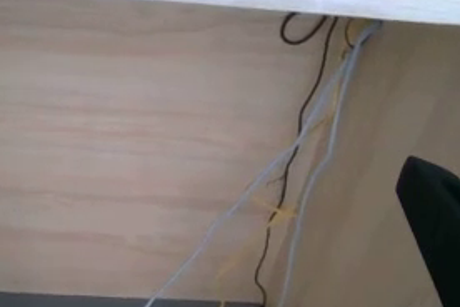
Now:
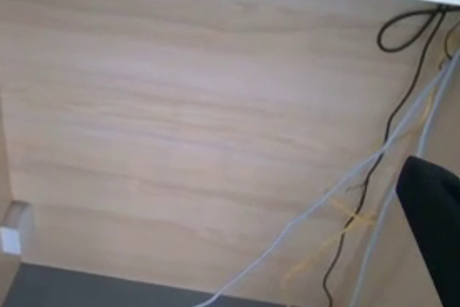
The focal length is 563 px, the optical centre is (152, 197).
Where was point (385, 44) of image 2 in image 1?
[289, 36]
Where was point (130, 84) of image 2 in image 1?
[35, 96]
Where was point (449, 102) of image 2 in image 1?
[355, 91]
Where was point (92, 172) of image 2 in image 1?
[7, 191]
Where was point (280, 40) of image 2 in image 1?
[185, 40]
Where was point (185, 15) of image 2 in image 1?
[84, 21]
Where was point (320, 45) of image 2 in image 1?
[225, 43]
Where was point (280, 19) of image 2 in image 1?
[182, 18]
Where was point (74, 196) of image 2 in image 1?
out of view
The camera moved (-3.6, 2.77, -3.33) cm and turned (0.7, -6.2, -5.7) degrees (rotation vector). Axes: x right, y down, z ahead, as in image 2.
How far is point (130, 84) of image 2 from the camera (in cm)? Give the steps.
In image 1: (35, 96)
Lens distortion: small
With the camera's turn undone = (35, 96) rotated by (-0.7, 6.2, 5.7) degrees = (107, 97)
Parallax in x = 107 - 130 = -23 px
Pixels from centre = 107 - 152 = -45 px
Depth = (focal length * move right - pixels from centre * move ahead) / parallax = (563 * (-3.6) - (-45) * (-3.33)) / (-23) = (-2026.8 - 149.85) / (-23) = -2176.65 / (-23) = 94.6 cm
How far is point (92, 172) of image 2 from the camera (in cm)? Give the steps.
In image 1: (7, 191)
Lens distortion: small
With the camera's turn undone = (7, 191) rotated by (-0.7, 6.2, 5.7) degrees = (71, 187)
Parallax in x = 71 - 92 = -21 px
Pixels from centre = 71 - 152 = -81 px
Depth = (focal length * move right - pixels from centre * move ahead) / parallax = (563 * (-3.6) - (-81) * (-3.33)) / (-21) = (-2026.8 - 269.73) / (-21) = -2296.53 / (-21) = 109.4 cm
